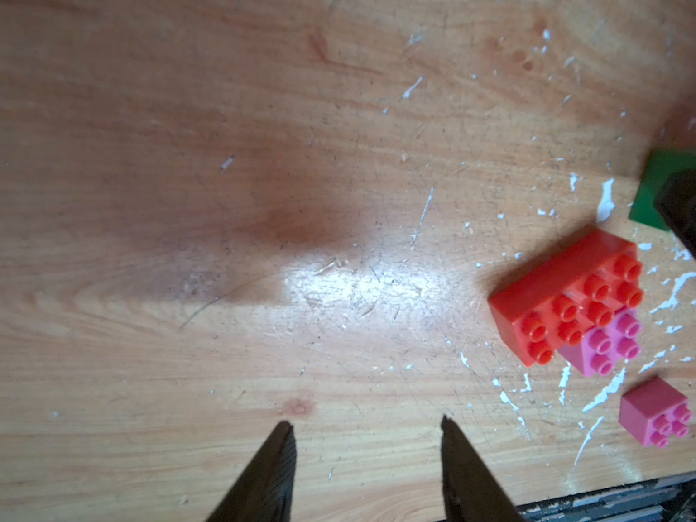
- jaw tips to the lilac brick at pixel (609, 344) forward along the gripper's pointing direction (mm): 54
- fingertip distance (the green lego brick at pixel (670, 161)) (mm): 169
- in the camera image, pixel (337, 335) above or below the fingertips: above
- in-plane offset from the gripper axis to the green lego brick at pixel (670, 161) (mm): 136 to the right, 65 up
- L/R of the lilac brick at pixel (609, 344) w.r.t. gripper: right
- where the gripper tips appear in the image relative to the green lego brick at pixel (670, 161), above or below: below
